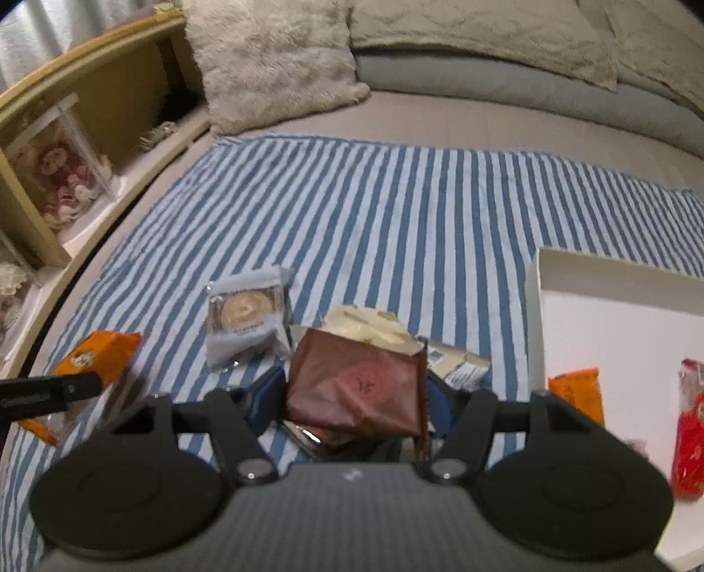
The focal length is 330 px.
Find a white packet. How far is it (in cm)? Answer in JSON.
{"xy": [462, 370], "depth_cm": 22.0}
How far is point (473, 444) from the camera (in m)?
0.065
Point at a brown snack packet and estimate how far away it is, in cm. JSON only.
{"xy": [361, 385], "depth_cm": 12.0}
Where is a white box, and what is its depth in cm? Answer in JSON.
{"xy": [616, 335], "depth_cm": 22.9}
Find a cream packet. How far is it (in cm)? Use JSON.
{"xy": [365, 326], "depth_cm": 22.0}
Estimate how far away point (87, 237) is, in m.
0.379
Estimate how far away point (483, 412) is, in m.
0.078
